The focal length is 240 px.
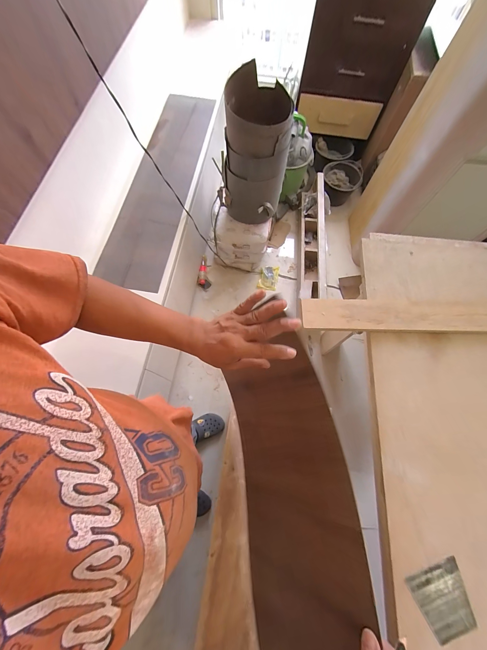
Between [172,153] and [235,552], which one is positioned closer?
[235,552]

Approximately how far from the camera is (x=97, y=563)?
20.5cm

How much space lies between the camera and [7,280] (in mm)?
238

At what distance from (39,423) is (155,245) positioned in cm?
94.2

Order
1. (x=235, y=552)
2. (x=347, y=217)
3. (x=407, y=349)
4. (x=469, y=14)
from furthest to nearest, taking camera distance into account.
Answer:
(x=347, y=217)
(x=469, y=14)
(x=407, y=349)
(x=235, y=552)

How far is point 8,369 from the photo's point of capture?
0.191m

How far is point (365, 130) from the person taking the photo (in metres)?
1.622

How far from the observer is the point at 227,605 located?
0.461 meters

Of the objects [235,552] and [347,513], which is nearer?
[347,513]

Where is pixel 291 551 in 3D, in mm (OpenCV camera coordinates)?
(79, 372, 399)

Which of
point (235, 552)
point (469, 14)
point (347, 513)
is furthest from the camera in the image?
point (469, 14)

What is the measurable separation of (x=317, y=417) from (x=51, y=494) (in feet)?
1.027

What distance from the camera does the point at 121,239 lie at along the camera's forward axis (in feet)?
3.394

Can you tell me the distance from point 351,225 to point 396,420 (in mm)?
1429

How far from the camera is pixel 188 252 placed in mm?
1406

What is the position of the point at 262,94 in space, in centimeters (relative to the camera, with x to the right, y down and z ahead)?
(7.6, -91.2, 96.0)

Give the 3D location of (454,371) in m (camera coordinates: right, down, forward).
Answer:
(0.497, 0.109, 0.574)

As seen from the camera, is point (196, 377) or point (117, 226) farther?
point (196, 377)

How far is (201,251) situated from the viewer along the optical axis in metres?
1.440

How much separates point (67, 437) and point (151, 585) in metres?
0.198

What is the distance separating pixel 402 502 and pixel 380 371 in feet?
0.854

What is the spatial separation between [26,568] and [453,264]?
94.1 centimetres

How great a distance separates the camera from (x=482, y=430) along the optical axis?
1.729 feet
